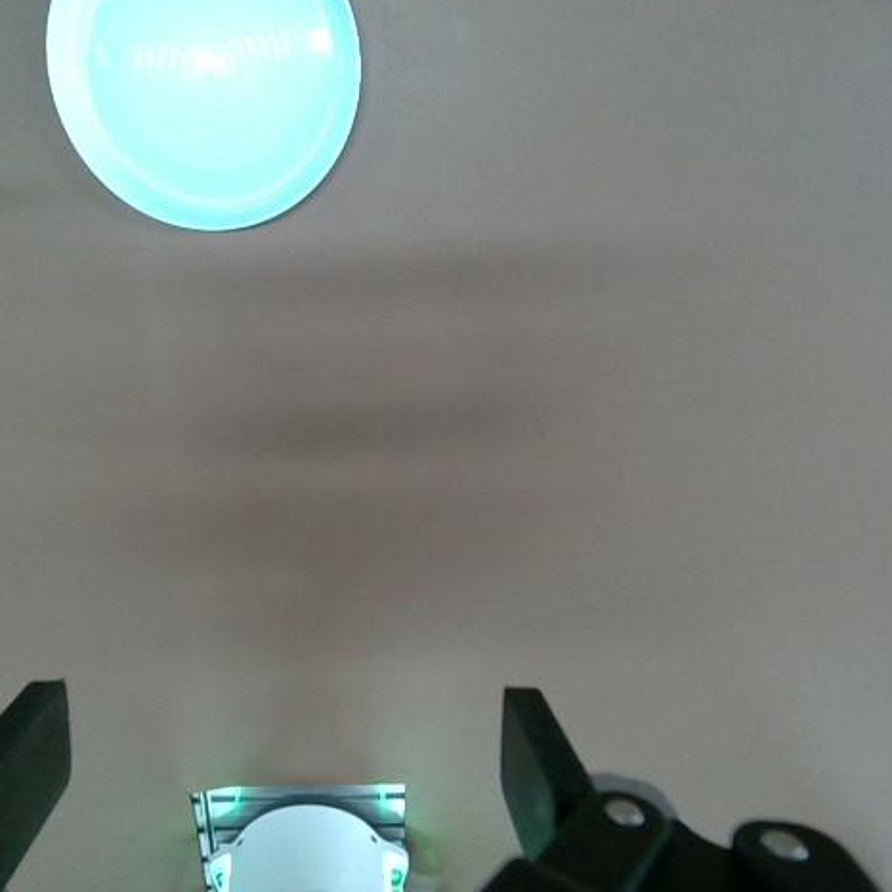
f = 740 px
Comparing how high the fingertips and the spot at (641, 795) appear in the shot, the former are higher.
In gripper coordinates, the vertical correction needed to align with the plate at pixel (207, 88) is 23.9 centimetres up.
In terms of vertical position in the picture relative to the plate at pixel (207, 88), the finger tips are further down.
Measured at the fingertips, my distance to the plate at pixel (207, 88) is 40.5 centimetres.
